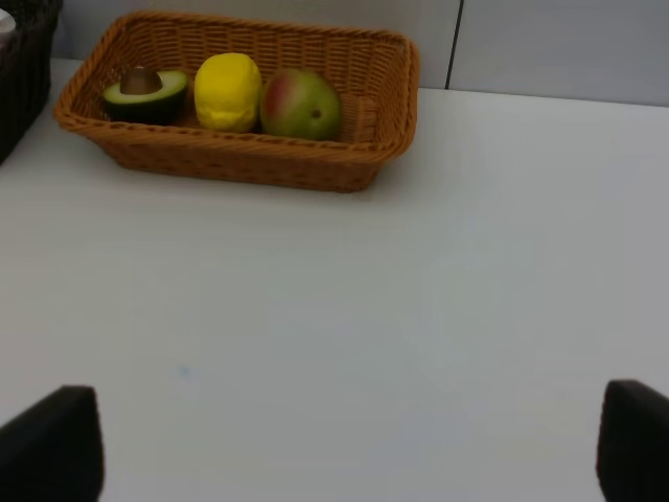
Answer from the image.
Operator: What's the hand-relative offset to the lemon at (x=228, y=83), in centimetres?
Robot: Left 8.7 cm / up 0.7 cm / forward 43.0 cm.
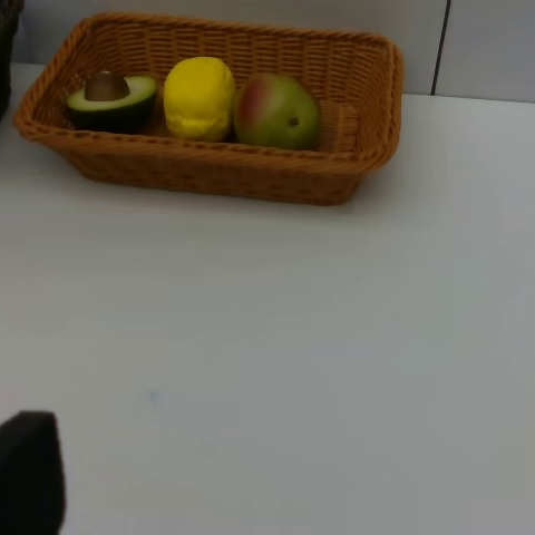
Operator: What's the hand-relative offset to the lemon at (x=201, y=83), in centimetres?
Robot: Left 8.6 cm / up 1.0 cm / forward 43.6 cm.
